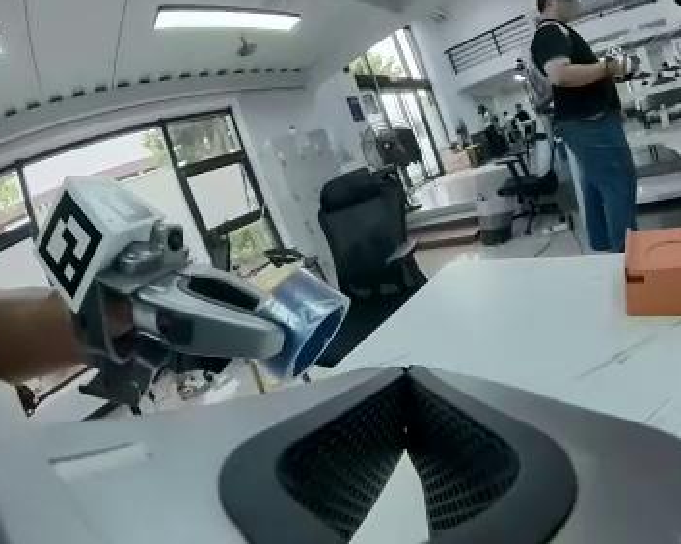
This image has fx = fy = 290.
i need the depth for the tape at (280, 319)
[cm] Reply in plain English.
The tape at (280, 319) is at a depth of 21.3 cm.

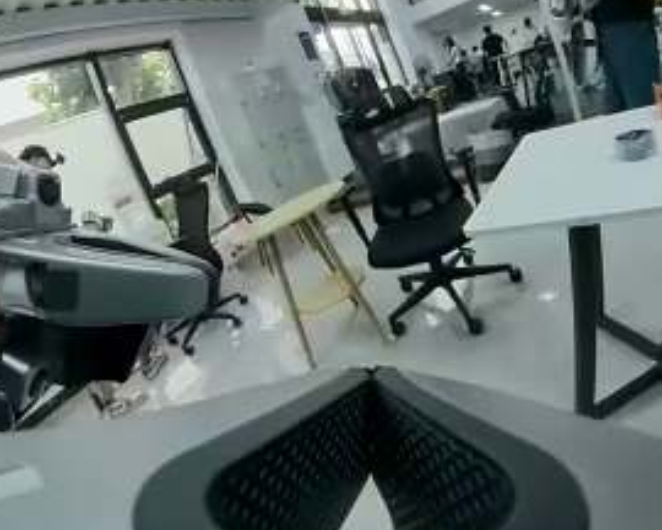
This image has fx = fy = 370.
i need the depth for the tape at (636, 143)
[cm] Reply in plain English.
The tape at (636, 143) is at a depth of 56.4 cm.

